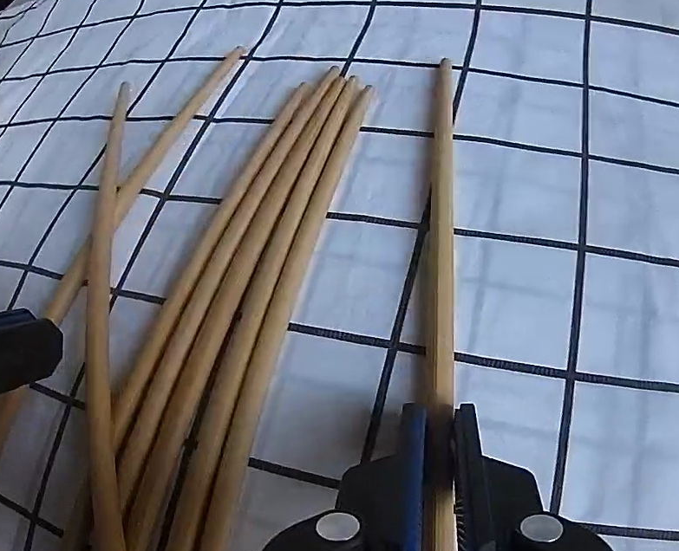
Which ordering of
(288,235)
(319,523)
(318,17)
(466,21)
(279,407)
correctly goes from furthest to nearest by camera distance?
(318,17) > (466,21) > (288,235) > (279,407) > (319,523)

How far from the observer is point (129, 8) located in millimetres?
266

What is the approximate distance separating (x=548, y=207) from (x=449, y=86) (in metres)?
0.065

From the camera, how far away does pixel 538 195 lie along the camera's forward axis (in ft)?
0.511

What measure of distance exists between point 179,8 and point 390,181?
176 mm

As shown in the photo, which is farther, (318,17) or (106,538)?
(318,17)

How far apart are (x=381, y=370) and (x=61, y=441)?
101 mm

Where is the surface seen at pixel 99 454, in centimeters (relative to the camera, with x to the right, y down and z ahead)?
(-6.8, 4.7, 13.1)

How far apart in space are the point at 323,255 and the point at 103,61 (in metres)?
0.188

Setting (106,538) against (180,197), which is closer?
(106,538)

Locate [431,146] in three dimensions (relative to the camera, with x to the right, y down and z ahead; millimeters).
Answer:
(30, -43, 174)

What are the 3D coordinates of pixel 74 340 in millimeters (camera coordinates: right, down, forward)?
(-88, 20, 159)

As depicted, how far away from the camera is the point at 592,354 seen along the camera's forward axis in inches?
4.98

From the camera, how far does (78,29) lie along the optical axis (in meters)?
0.275

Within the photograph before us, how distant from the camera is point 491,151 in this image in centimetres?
16.8

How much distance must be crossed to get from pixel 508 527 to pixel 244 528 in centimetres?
7.3

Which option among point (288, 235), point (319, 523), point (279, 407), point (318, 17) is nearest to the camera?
point (319, 523)

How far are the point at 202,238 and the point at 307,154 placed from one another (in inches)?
1.76

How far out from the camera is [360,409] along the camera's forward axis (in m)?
0.132

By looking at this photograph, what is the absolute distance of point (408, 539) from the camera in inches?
2.85

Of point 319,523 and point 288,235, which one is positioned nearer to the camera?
point 319,523

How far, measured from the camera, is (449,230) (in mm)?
153

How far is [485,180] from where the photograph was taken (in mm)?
162
